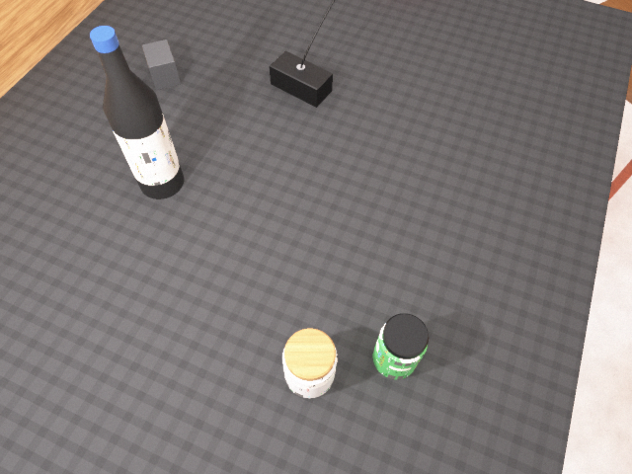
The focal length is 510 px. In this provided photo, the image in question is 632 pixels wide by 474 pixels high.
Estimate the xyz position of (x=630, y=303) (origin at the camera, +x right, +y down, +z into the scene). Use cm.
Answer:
(91.6, 19.4, 148.0)

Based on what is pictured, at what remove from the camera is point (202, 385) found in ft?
2.316

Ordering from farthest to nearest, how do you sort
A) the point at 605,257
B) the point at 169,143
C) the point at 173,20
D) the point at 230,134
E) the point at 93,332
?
the point at 605,257, the point at 173,20, the point at 230,134, the point at 169,143, the point at 93,332

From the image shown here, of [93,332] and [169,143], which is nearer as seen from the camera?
[93,332]

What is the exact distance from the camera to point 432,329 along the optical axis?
2.472 feet

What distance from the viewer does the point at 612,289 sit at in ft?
4.927

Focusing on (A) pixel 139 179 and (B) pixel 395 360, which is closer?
(B) pixel 395 360

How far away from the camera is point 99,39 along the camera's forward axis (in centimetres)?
61.9

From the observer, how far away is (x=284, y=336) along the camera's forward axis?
0.744 m

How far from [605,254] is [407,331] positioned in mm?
1205

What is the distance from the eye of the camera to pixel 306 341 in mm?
641

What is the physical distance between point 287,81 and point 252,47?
0.519 feet

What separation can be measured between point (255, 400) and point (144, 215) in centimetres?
36.1

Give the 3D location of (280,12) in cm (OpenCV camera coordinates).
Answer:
(-7.8, -49.7, 112.4)

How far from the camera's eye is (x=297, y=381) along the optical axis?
635 mm

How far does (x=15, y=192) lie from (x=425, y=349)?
0.722 m

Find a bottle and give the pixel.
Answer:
(137, 120)

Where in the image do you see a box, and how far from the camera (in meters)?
(161, 64), 0.952 meters

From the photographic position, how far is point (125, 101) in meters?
0.687

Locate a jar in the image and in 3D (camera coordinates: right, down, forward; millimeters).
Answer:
[400, 346], at (105, 136, 633)
